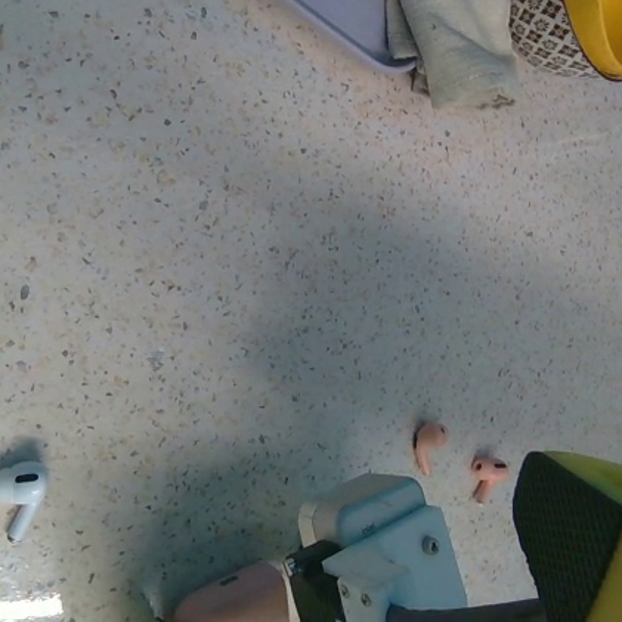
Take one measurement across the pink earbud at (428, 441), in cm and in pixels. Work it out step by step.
Real size ≈ 2.9 cm
Opposite edges: (417, 464), (438, 422)
Size in the image = sqrt((438 - 417)^2 + (464 - 422)^2) = 47 px
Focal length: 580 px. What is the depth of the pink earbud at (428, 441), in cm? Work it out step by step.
Distance from the camera = focal length * real size / size in the image = 580 * 2.9 / 47 = 35.8 cm
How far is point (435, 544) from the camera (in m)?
0.190
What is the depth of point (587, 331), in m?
0.440
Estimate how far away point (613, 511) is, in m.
0.069
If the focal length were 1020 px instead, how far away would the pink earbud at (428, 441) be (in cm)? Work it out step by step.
Distance from the camera = focal length * real size / size in the image = 1020 * 2.9 / 47 = 62.9 cm
